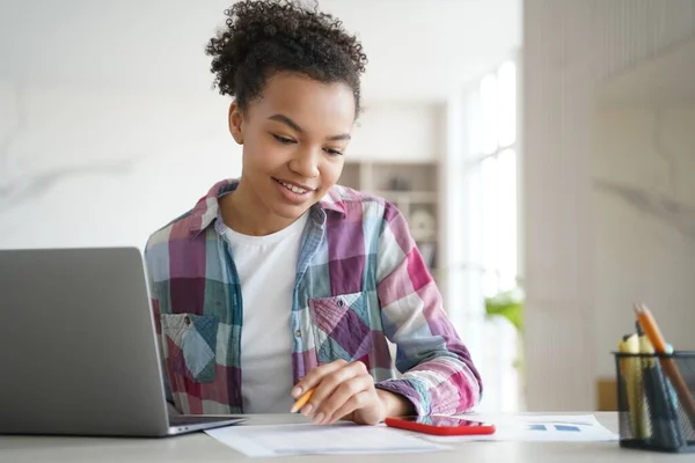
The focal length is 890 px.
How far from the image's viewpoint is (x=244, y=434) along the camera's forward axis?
1074mm

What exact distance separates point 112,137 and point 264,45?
714 centimetres

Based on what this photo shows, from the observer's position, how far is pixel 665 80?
240 centimetres

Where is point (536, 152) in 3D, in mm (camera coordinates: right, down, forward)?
(674, -282, 3168)

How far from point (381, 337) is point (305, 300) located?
0.51 ft

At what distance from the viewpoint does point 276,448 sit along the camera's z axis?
959 millimetres

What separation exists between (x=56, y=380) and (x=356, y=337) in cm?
69

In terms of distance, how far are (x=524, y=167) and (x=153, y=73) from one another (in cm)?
533

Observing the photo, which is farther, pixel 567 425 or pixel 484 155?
pixel 484 155

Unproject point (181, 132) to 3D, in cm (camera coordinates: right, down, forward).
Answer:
(-160, -95, 858)

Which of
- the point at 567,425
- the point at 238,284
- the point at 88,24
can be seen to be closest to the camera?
the point at 567,425

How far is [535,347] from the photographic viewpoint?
10.4 ft

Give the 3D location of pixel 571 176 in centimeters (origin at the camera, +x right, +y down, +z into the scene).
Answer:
(73, -18, 292)

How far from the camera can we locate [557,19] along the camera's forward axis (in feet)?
9.84

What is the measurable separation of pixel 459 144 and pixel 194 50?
2840 mm

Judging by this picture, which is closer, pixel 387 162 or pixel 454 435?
pixel 454 435

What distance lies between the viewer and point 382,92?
27.5ft

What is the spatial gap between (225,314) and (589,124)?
63.4 inches

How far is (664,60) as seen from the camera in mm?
2396

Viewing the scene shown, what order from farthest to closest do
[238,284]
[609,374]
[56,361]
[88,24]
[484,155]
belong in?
[484,155] → [88,24] → [609,374] → [238,284] → [56,361]

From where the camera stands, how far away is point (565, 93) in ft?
9.69

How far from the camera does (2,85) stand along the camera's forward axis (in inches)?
317
